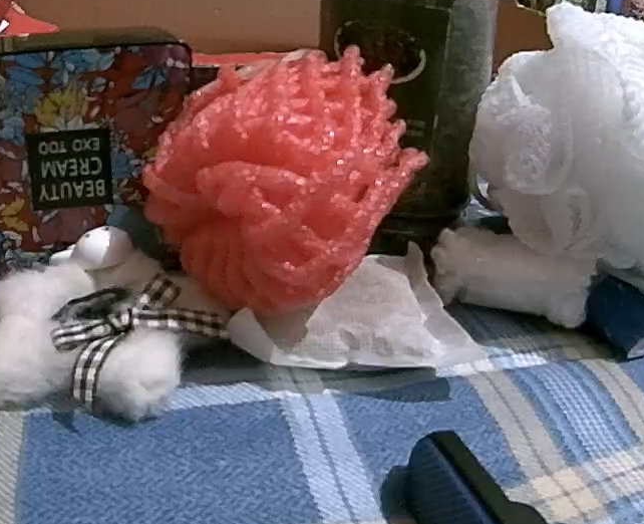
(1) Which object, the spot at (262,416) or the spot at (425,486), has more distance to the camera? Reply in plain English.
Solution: Probably the spot at (262,416).
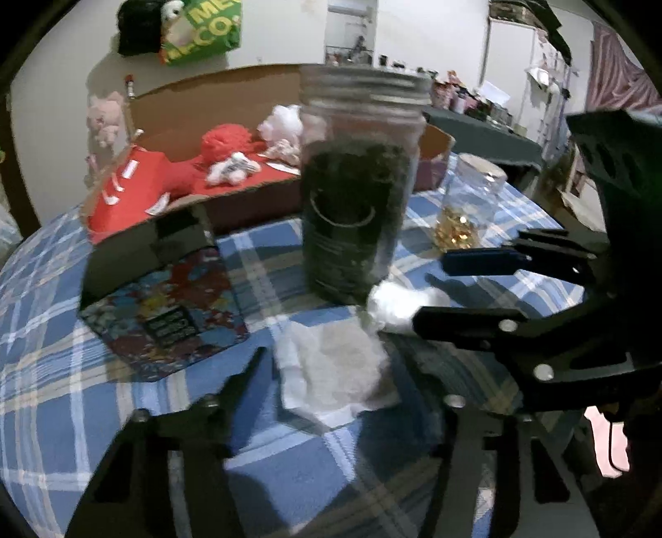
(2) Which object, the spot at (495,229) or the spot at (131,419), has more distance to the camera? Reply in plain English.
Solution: Probably the spot at (495,229).
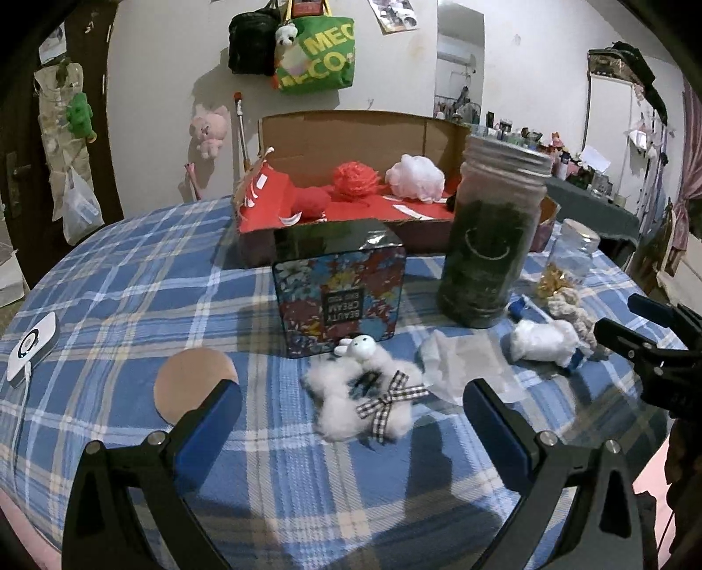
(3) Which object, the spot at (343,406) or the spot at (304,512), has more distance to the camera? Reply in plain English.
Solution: Probably the spot at (343,406).
